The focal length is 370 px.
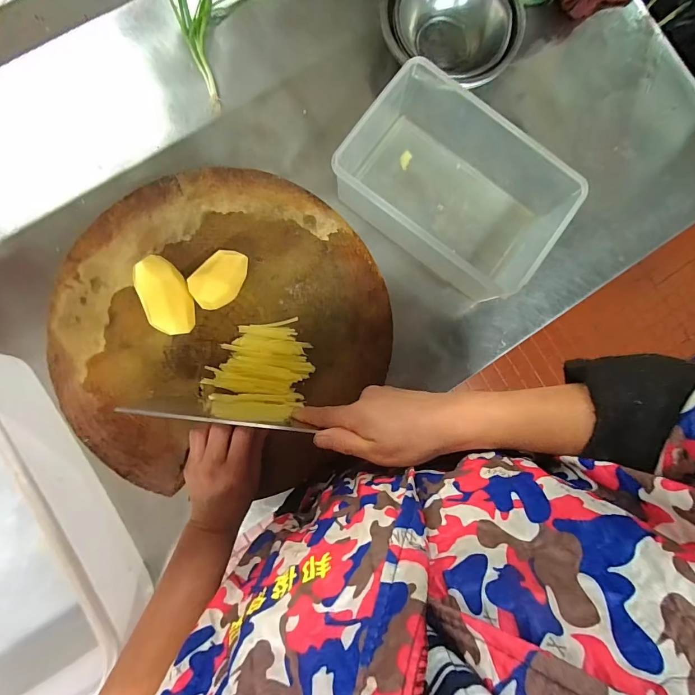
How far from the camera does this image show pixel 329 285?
0.463 m

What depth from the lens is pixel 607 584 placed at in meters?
0.160

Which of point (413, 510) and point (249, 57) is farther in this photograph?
point (249, 57)

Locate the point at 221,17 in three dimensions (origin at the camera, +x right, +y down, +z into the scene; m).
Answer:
(-0.199, -0.522, 0.587)

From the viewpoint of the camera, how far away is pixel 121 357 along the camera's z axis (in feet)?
1.439

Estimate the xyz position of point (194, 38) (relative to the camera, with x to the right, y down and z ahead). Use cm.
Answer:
(-23.6, -47.6, 57.1)

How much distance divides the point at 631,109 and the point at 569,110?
4.29 inches

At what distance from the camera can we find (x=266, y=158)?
57.7 cm

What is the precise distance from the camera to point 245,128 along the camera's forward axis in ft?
1.879

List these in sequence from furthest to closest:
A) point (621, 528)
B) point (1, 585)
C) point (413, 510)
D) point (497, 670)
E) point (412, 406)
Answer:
point (1, 585)
point (412, 406)
point (413, 510)
point (621, 528)
point (497, 670)

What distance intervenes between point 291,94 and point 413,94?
192 mm

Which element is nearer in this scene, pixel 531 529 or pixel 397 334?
pixel 531 529

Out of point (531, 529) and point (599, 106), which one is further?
point (599, 106)

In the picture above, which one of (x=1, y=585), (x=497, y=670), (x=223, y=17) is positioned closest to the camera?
(x=497, y=670)

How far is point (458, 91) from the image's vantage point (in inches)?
19.97

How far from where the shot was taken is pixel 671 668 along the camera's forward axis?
13.2 cm

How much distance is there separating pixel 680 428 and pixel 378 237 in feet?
1.413

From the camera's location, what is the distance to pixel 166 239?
1.495 ft

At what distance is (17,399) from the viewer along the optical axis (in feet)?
1.466

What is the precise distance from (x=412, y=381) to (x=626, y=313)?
1338 mm

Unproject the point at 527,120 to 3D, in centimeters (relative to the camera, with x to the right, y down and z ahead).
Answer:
(29.6, -37.3, 61.1)

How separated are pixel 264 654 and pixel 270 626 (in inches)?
0.51

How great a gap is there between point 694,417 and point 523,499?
0.408ft
